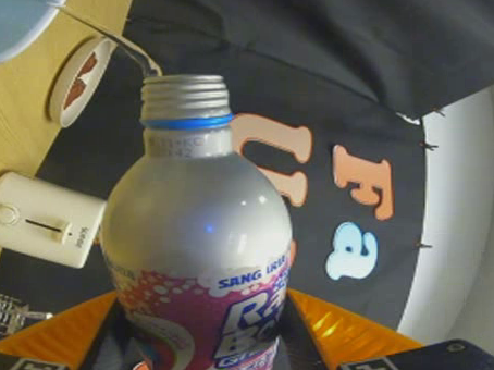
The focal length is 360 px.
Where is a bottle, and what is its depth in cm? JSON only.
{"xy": [198, 226], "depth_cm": 9.6}
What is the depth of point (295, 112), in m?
1.07
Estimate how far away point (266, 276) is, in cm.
10.3
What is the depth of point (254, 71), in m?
1.04
